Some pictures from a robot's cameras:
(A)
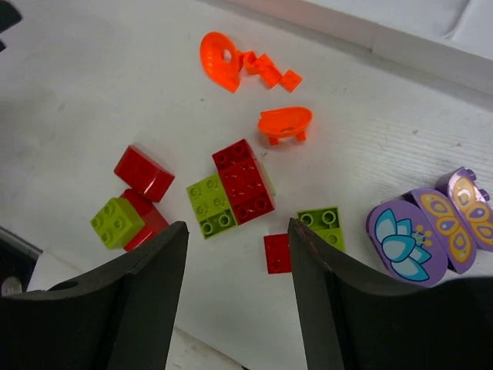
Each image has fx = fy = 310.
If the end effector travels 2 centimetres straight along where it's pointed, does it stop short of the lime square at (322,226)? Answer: Yes.
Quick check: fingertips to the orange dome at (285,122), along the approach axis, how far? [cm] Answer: About 13.3 centimetres.
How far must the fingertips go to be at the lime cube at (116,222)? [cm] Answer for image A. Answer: About 14.5 centimetres.
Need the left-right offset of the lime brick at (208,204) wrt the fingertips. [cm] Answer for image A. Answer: 2.7 centimetres left.
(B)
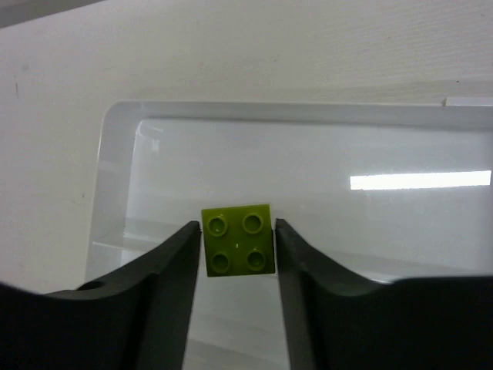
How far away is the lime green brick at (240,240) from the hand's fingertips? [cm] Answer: About 1.2 centimetres.
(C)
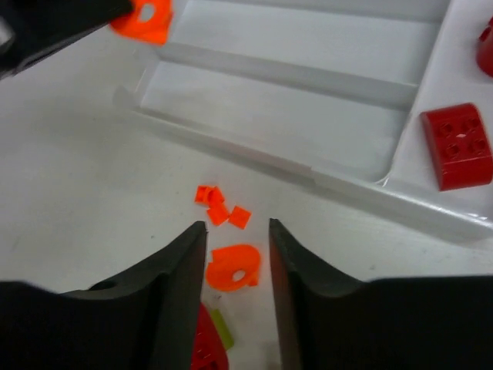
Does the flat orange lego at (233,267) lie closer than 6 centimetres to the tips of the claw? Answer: No.
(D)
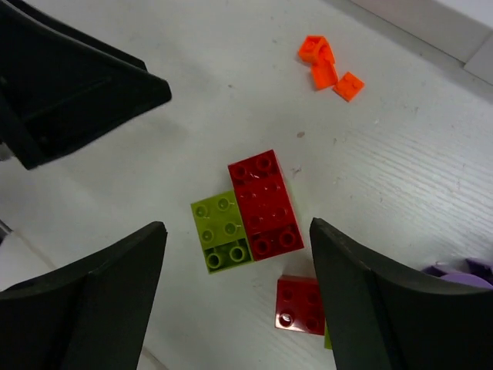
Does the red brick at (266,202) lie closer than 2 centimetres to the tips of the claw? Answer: No.
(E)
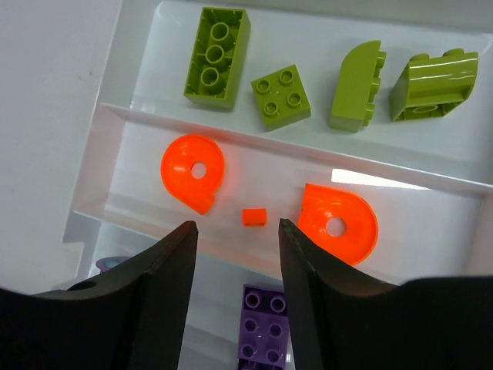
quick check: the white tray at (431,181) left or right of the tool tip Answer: Right.
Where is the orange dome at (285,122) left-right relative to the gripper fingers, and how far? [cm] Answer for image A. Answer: 3.9 centimetres right.
